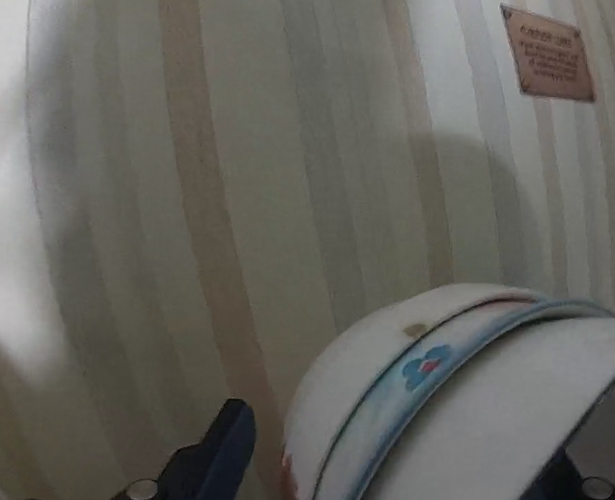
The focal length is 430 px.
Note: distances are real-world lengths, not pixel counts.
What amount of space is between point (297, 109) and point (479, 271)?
9.9cm

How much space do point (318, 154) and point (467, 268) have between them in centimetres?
7.7

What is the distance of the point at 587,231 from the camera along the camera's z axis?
0.649ft

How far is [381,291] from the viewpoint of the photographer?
0.150 m

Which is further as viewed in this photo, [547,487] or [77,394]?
[77,394]

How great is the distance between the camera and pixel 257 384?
134 millimetres

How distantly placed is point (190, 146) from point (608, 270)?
23.6cm

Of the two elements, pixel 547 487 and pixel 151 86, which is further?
pixel 151 86

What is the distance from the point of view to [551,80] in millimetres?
180

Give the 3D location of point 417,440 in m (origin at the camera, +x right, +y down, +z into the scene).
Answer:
(0.019, 0.033, 0.067)

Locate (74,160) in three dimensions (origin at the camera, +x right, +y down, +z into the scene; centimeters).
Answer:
(-6.8, -2.7, 10.9)

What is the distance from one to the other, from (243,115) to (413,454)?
0.105 metres

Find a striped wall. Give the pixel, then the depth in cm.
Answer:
(227, 134), 12.6 cm

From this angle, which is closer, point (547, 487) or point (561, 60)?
point (547, 487)

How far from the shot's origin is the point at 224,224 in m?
0.128

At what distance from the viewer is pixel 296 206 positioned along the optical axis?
0.445 feet

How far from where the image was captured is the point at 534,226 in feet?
0.585

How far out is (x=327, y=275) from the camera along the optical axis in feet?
0.463
